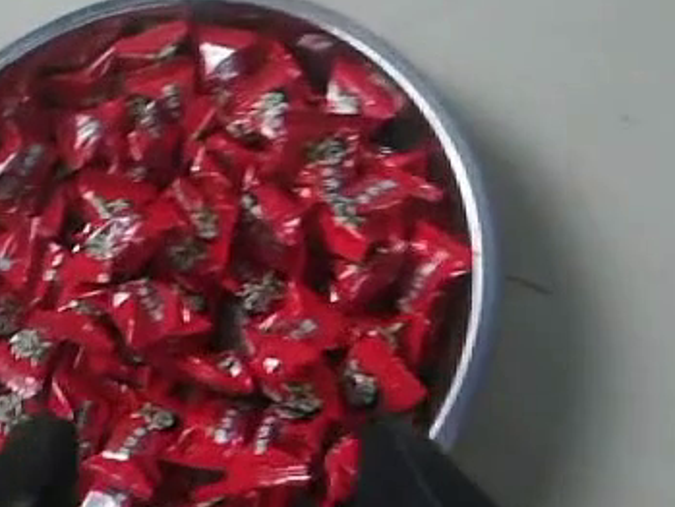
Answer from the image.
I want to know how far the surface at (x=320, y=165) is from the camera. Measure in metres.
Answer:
0.339 meters, roughly.
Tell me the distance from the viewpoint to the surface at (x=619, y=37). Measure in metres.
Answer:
Around 0.377 meters.
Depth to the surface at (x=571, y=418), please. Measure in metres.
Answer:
Its depth is about 0.324 meters.
